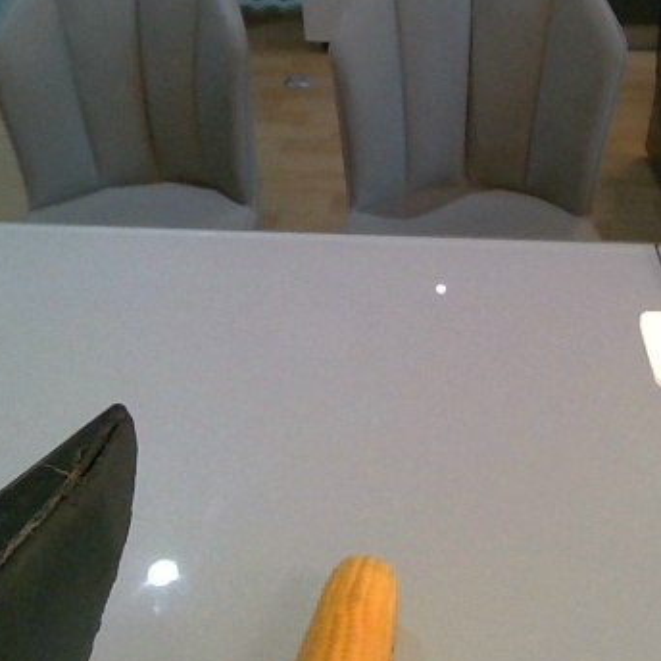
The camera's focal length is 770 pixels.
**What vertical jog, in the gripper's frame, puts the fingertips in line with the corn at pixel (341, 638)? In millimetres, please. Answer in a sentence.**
The gripper's vertical error to the corn at pixel (341, 638), expressed in its own frame, is 277 mm down.

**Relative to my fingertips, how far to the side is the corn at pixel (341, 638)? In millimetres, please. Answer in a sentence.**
The left-right offset of the corn at pixel (341, 638) with respect to the end effector is 31 mm to the left.

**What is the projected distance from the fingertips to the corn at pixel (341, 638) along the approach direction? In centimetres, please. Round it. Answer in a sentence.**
In the gripper's forward direction, the gap from the tips to the corn at pixel (341, 638) measures 16 cm.

